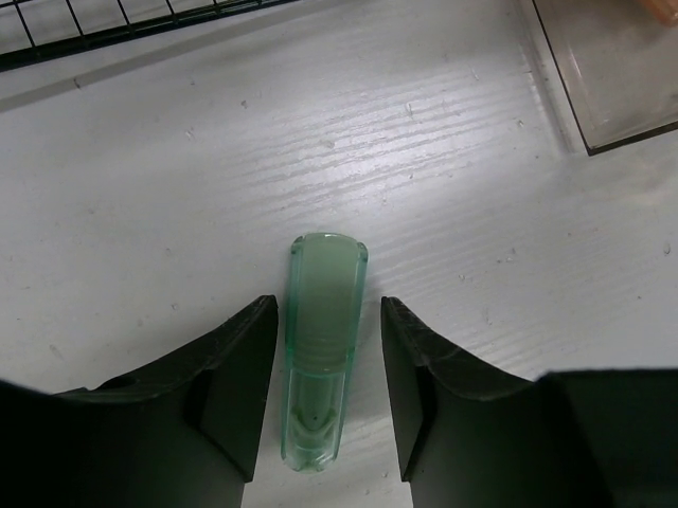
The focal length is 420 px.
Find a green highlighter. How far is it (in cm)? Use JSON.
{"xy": [328, 261], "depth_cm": 14.1}
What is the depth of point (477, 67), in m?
0.160
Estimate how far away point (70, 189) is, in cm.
14.3
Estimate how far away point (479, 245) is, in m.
0.161
